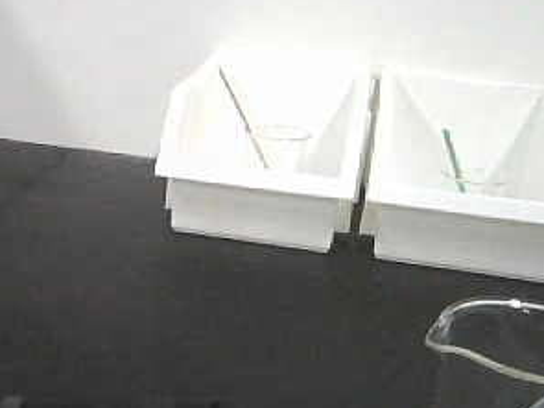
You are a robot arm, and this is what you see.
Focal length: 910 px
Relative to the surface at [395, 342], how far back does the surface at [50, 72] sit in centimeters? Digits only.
31.5
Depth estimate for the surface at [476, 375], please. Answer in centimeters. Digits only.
37.6
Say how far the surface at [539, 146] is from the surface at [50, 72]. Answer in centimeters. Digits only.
46.4
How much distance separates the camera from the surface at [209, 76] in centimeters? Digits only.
82.8
